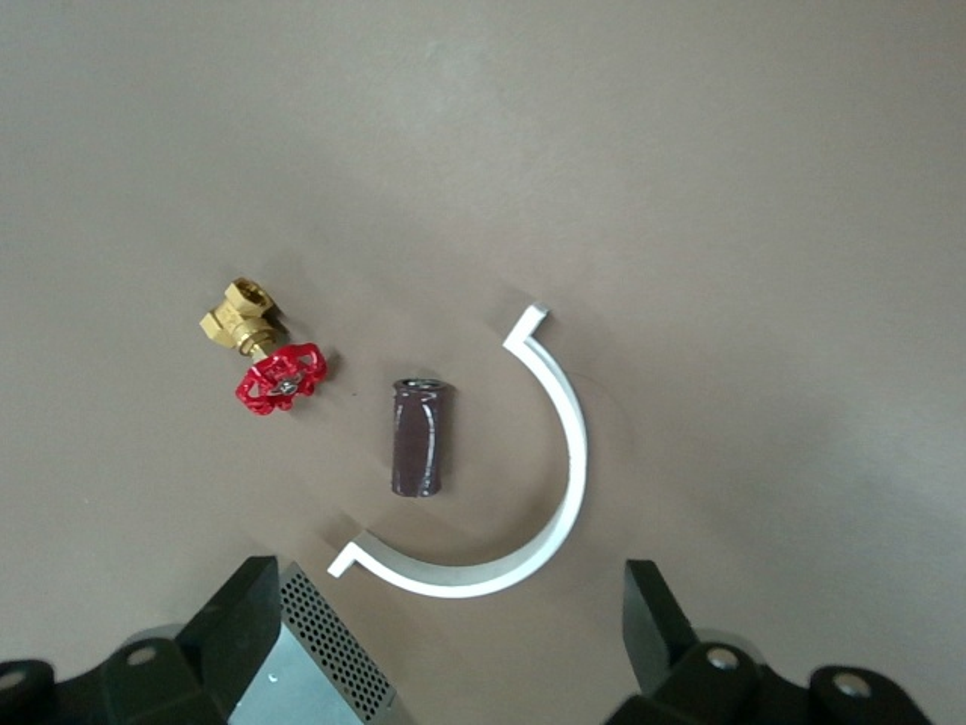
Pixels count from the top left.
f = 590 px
Measured point to point, the white curved bracket at x=550, y=539 and the brass valve at x=261, y=351 are 189 mm apart.
The estimated width of the electrolytic capacitor is 27 mm.
The maximum extent of the electrolytic capacitor is roughly 65 mm.
The estimated depth of the brass valve from the camera is 325 mm.
Looking through the camera, the electrolytic capacitor is about 317 mm away.
